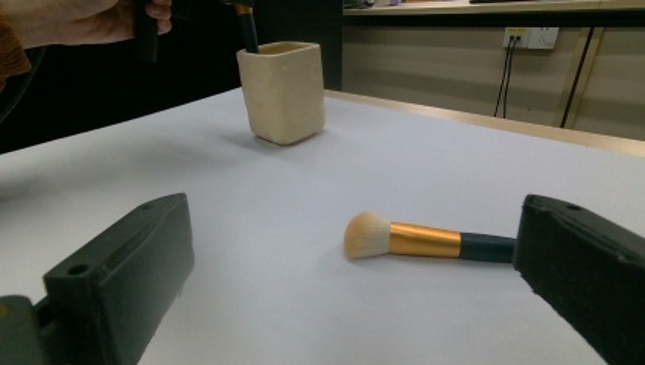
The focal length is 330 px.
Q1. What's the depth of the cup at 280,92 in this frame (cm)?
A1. About 36.8 cm from the camera.

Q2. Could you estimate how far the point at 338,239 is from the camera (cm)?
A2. Approximately 24.7 cm.

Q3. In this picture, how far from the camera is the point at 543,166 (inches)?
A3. Looks like 12.4 in.

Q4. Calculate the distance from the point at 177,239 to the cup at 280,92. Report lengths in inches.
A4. About 12.2 in apart.

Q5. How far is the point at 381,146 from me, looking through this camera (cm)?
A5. Around 38.4 cm.

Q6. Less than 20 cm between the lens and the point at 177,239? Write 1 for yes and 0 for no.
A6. 1

